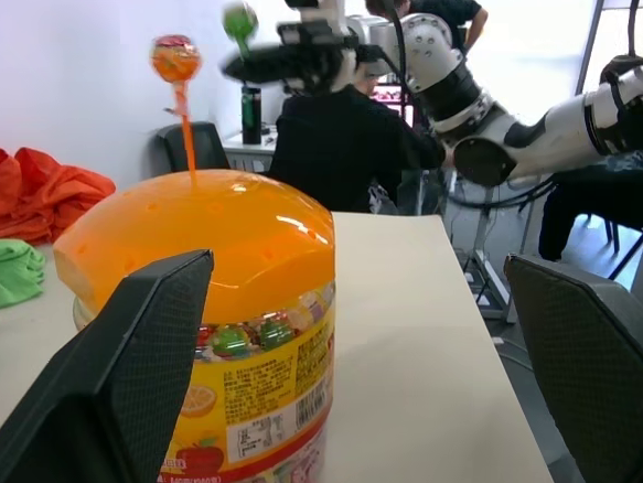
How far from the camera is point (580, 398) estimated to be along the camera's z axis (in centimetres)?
7.3

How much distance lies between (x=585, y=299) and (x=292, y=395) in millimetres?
162

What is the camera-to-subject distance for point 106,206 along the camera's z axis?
0.206m

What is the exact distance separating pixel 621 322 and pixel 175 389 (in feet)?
0.242

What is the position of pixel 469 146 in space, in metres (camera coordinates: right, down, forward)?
(0.147, -0.096, 0.435)

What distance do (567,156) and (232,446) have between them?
367 mm

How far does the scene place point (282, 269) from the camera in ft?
0.606

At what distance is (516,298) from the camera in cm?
9.8

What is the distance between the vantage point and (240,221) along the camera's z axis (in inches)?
7.71

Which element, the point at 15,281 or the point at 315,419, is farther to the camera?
the point at 15,281

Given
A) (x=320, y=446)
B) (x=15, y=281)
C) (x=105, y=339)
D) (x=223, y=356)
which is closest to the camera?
(x=105, y=339)

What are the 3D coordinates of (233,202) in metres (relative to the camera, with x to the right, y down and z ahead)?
(-0.042, -0.018, 0.206)

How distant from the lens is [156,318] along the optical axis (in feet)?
0.233

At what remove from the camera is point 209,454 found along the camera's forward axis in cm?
20.2

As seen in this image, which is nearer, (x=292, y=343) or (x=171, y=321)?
(x=171, y=321)

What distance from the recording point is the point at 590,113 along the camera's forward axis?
0.364 m

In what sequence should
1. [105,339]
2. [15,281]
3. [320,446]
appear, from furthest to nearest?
[15,281], [320,446], [105,339]

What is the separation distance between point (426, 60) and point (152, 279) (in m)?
0.388

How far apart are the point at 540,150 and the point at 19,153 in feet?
2.563

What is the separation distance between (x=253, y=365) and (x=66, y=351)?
0.132 metres

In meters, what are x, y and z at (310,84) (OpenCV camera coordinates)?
(-0.010, -0.132, 0.368)

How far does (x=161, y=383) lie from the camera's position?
0.236 feet
